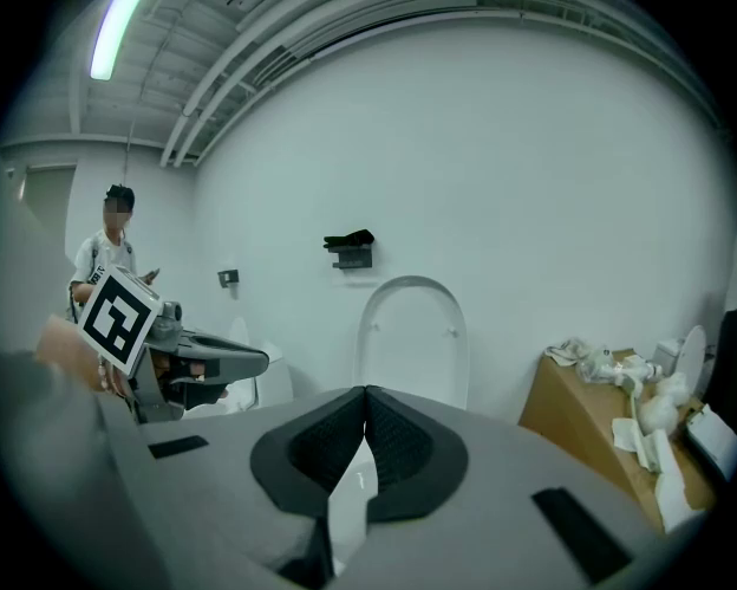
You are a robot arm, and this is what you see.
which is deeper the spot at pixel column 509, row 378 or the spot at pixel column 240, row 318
spot at pixel column 240, row 318
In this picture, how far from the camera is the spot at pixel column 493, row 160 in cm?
51.3
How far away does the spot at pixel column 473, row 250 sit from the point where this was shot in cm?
61.0
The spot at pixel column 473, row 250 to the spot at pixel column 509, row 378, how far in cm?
57.0
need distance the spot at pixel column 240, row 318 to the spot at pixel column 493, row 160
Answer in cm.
134.8
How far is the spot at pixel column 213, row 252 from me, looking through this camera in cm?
139.5
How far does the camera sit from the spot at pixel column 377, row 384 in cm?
60.2
